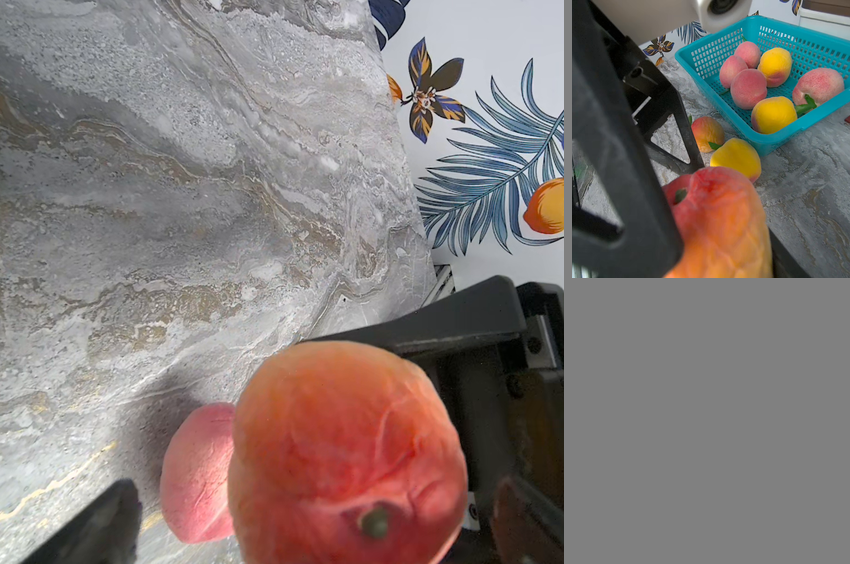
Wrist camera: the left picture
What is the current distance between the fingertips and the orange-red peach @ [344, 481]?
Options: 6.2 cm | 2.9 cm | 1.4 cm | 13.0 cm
1.4 cm
